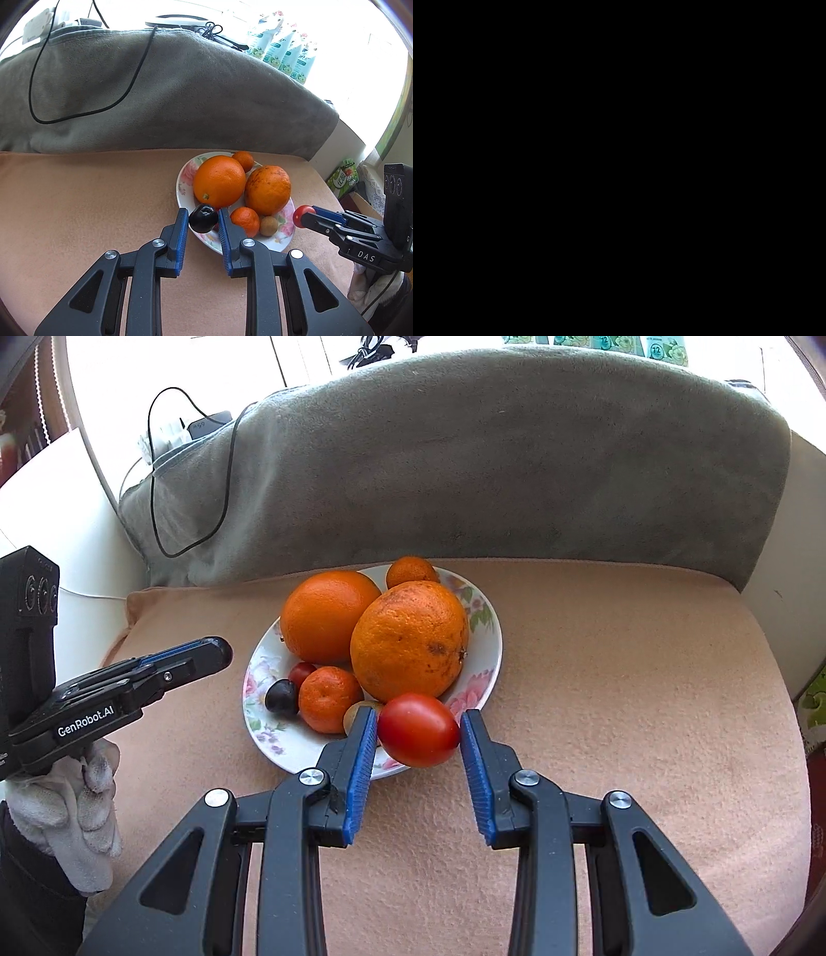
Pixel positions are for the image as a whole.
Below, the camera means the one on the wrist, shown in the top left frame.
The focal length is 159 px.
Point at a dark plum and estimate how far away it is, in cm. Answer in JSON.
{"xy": [203, 217], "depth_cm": 11.1}
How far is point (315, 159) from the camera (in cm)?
45.6
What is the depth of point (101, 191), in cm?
17.7
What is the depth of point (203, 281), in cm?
13.9
